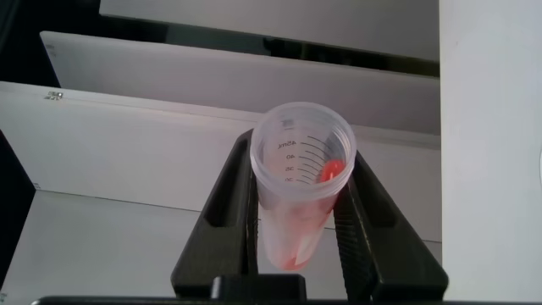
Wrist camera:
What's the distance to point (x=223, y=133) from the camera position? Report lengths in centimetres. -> 81.7 centimetres
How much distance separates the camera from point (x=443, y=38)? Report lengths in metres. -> 0.348 metres
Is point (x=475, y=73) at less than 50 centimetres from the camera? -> Yes
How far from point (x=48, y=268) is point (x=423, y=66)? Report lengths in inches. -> 72.9 inches
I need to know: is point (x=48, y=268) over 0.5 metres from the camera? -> Yes
